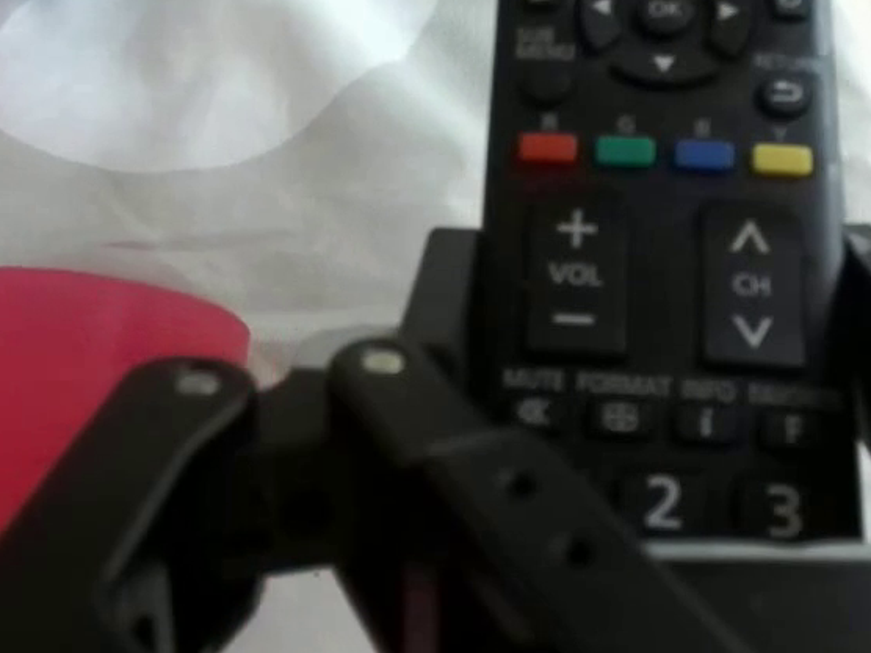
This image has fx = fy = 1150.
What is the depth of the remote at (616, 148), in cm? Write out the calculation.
Actual size ≈ 4.6 cm
Opposite edges: (488, 156), (837, 135)
Size in pixels = √((837 − 488)² + (156 − 135)²) = 350 px
Depth = focal length × actual size / size in pixels = 1150 × 4.6 / 350 = 15.1 cm
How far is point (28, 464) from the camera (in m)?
0.215
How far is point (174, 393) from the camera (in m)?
0.115
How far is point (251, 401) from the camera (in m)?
0.115
